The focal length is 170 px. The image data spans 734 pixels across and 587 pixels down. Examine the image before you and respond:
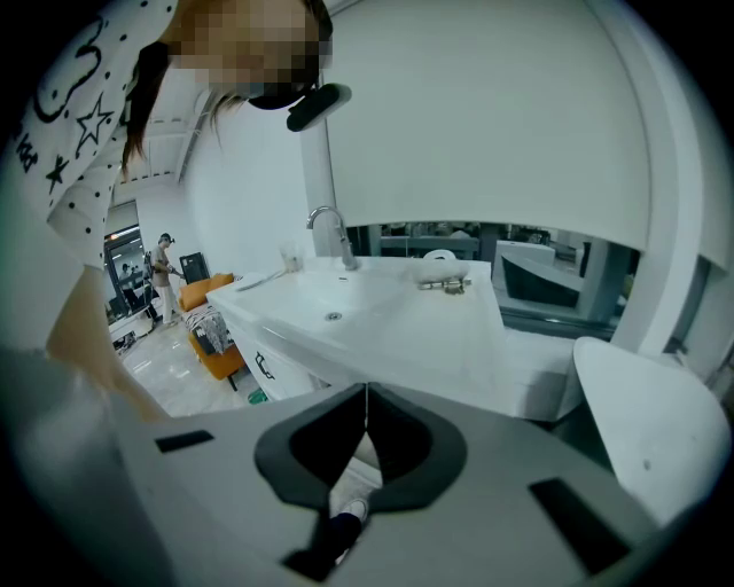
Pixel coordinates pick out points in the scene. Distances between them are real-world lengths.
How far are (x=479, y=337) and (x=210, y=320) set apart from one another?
130.3 centimetres

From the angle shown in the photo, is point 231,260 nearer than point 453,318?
No

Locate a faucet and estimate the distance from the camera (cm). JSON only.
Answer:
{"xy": [349, 257], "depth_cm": 62.8}

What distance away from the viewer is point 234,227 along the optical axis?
1.22 metres

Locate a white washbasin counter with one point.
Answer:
(377, 326)

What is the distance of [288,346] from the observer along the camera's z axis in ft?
0.93

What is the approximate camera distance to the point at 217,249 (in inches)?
65.45

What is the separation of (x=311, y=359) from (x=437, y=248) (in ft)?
4.07

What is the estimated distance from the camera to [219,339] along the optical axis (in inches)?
33.47

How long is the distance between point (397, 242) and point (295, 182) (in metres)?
0.90

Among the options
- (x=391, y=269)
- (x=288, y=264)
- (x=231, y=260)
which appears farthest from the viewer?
(x=231, y=260)

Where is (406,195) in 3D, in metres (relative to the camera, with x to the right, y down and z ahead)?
(0.164, -0.439, 0.692)

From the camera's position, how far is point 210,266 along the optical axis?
210.4cm

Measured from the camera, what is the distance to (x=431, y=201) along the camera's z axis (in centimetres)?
65.2

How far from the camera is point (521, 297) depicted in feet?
3.40

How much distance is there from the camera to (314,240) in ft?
2.75

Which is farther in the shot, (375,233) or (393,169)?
(375,233)

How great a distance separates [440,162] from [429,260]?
17.94 inches

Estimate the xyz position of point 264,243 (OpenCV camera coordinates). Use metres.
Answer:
(-0.719, -0.352, 1.053)
